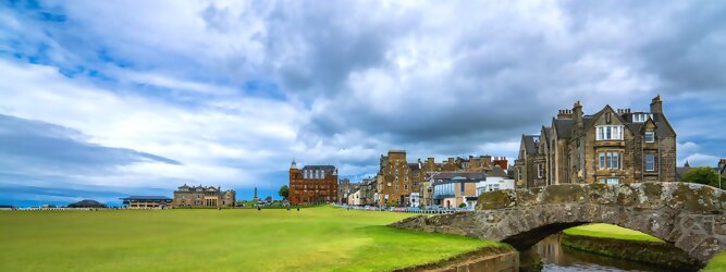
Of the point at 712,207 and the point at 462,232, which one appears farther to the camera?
the point at 462,232

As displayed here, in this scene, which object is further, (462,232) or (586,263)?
(586,263)

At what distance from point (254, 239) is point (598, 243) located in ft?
80.1

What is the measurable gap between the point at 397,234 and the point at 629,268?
13608mm

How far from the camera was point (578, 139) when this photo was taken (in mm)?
61531

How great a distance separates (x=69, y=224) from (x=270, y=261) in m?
19.4

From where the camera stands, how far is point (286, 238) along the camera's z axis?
65.9 ft

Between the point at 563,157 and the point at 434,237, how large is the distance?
49.4 meters

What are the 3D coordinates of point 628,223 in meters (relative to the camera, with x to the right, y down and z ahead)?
(9.59, 3.16, 18.91)

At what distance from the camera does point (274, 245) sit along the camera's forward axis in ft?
57.7

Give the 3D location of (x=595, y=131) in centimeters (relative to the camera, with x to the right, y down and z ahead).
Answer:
(2626, -55, 5900)

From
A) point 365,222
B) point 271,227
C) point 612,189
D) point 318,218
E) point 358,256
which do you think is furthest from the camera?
point 318,218

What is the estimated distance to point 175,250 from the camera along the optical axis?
15852 mm

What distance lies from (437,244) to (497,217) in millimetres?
4067

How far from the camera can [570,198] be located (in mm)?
20406

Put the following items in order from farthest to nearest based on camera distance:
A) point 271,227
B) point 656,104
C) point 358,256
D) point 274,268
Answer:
1. point 656,104
2. point 271,227
3. point 358,256
4. point 274,268

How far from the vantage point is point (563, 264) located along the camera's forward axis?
90.4 ft

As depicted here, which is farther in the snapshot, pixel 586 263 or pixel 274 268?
pixel 586 263

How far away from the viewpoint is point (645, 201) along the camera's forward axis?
1867 centimetres

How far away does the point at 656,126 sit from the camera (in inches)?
2363

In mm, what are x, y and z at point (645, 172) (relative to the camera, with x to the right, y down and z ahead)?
(32018, 4125, 59219)

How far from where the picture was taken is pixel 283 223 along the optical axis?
27516mm

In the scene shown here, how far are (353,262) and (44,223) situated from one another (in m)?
22.3
